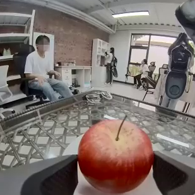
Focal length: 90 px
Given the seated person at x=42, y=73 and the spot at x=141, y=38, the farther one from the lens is the spot at x=141, y=38.
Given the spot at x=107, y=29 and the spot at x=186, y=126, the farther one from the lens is the spot at x=107, y=29.
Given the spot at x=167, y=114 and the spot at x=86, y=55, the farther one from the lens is the spot at x=86, y=55.
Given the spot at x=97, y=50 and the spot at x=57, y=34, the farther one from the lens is the spot at x=97, y=50.
